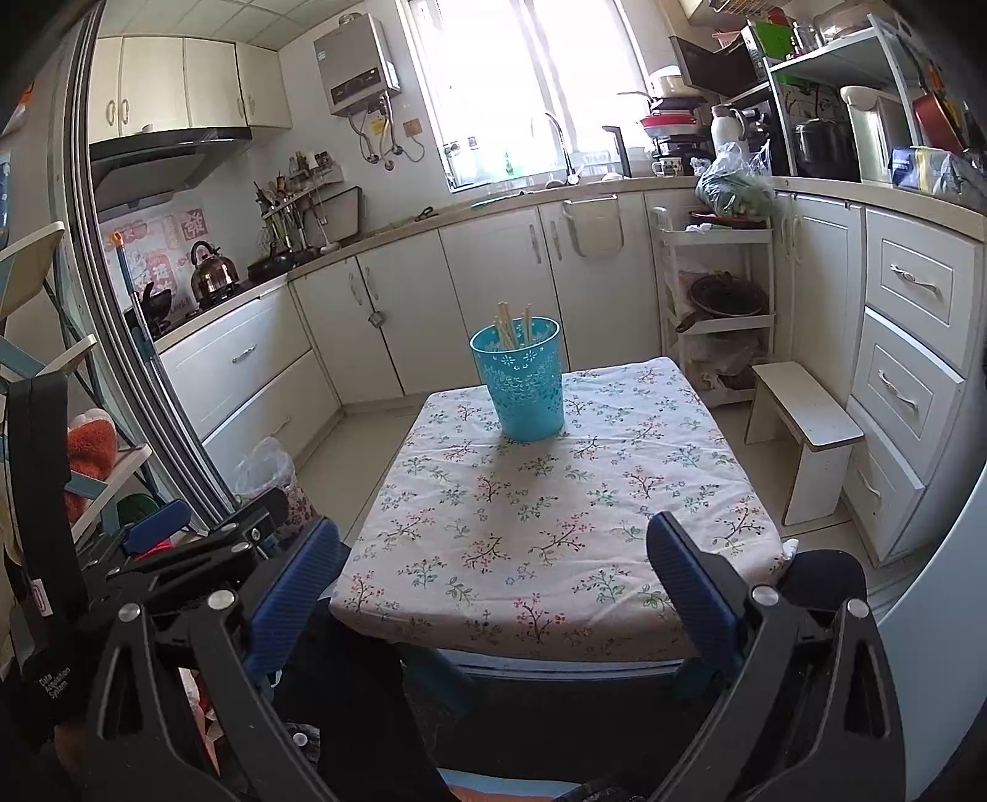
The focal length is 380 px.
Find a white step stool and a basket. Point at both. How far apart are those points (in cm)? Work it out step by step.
White step stool: at (786, 393), depth ≈ 73.4 cm
Basket: at (522, 380), depth ≈ 51.2 cm
Gap in the image plane ≈ 68.1 cm
Depth gap = 73.4 − 51.2 = 22.2 cm
Straight-line distance = √(gap in the image plane² + depth gap²) = √(68.1² + 22.2²) = 71.6 cm
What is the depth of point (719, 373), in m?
1.078
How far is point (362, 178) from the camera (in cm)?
160.8
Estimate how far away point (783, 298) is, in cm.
86.0
